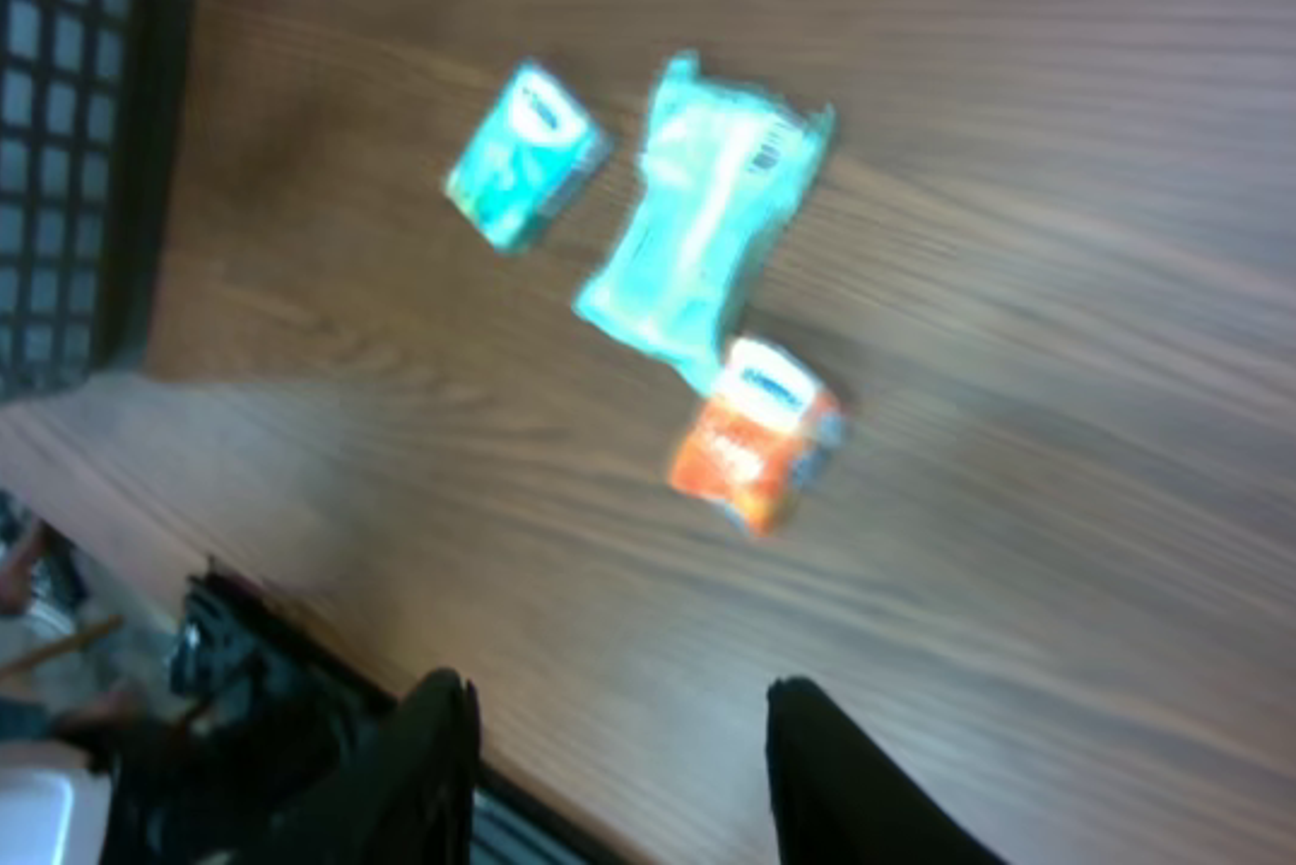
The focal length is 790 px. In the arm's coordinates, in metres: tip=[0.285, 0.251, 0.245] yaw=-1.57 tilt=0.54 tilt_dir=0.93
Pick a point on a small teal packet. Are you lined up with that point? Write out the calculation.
Small teal packet: pixel (538, 150)
Spot straight below the gripper: (912, 451)
Offset right in the picture ~ -0.165 m
Offset up in the picture ~ 0.130 m
Picture right, in the arm's axes = (cos(yaw), sin(yaw)) = (cos(-1.57), sin(-1.57)) = (0.001, -1.000)
Picture up, in the arm's axes = (-sin(yaw), cos(yaw)) = (1.000, 0.001)
Move = offset right * picture right + offset up * picture up = -0.165 * (0.001, -1.000) + 0.130 * (1.000, 0.001) = (0.130, 0.165) m
Target = tip + move = (0.285, 0.251) + (0.130, 0.165) = (0.415, 0.416) m
Distance to move = sqrt(0.130**2 + 0.165**2) = 0.210 m
Lined up (within 0.02 m)? 0.210 >= 0.02, so no
